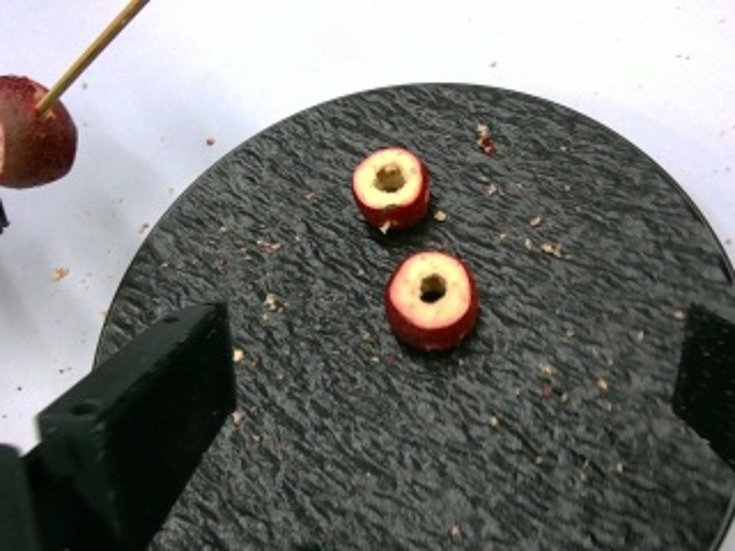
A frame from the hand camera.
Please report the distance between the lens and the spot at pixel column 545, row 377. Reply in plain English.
Somewhere near 15.2 cm.
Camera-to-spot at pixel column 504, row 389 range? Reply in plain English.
It's about 15.4 cm away.
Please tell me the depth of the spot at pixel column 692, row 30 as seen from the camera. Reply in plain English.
That's 21.9 cm.
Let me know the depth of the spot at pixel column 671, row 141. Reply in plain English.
The depth is 19.4 cm.
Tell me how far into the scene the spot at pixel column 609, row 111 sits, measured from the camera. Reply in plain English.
Roughly 20.8 cm.
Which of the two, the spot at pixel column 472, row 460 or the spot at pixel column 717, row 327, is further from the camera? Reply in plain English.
The spot at pixel column 472, row 460, by depth.
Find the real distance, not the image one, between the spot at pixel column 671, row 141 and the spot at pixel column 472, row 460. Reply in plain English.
Somewhere around 15.2 cm.
